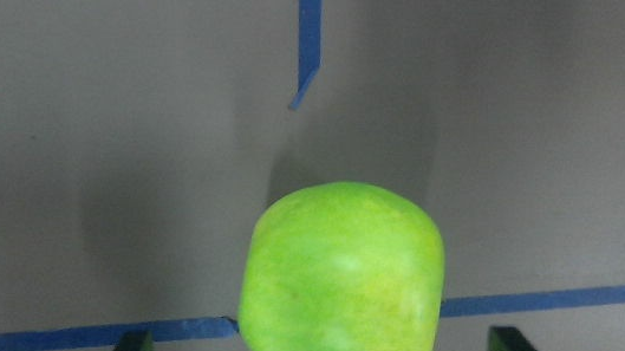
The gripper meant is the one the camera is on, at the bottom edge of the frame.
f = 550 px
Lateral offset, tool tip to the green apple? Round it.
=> 1cm right
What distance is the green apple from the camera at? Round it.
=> About 18cm
